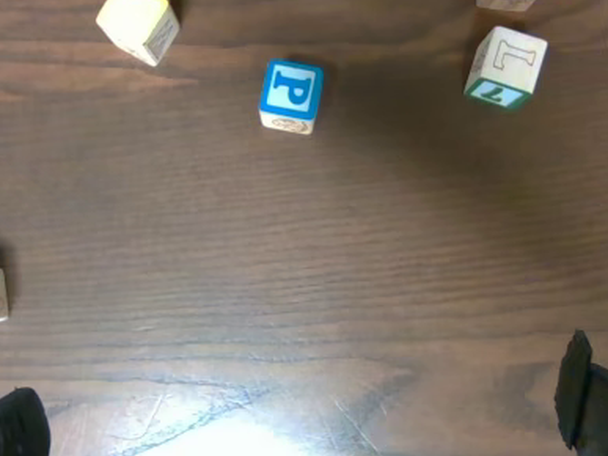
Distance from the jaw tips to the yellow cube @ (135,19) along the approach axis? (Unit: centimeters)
The yellow cube @ (135,19): 23 centimeters.
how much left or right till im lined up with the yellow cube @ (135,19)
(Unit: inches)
Maybe 3 inches to the left.
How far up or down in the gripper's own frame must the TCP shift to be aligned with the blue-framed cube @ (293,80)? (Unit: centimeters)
Move the gripper 3 centimeters up.
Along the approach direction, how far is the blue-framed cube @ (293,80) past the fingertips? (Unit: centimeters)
21 centimeters in the pointing direction.
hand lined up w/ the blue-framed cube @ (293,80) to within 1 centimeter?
No
